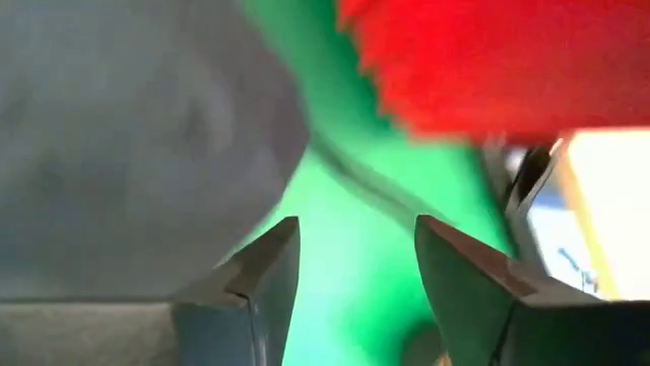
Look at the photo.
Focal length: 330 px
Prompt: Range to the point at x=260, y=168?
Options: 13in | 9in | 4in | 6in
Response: 9in

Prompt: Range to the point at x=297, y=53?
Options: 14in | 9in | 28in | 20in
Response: 9in

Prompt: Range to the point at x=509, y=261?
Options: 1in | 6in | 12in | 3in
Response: 3in

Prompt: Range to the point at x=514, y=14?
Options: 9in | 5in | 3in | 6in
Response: 5in

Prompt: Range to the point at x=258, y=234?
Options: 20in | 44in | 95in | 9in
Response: 9in

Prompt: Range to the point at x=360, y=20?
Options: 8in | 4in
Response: 8in

